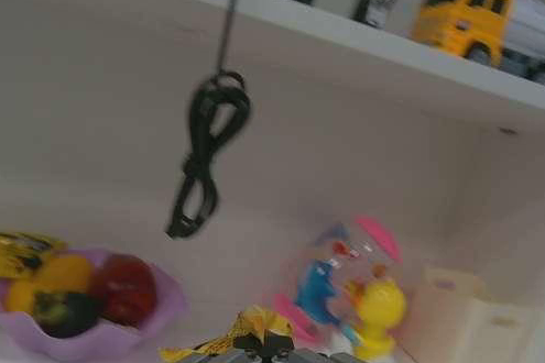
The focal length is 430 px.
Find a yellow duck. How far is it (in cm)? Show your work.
Position in the image: (380, 300)
Edges: (379, 279), (379, 356)
Apparent size = 356 - 279 = 77 px
True size: about 8.8 cm
Distance = focal length * true size / apparent size = 430 * 8.8 / 77 = 49.1 cm
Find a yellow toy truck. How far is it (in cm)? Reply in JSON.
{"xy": [476, 20], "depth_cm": 40.2}
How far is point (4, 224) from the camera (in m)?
0.52
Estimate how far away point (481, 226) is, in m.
0.61
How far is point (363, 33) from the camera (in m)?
0.32
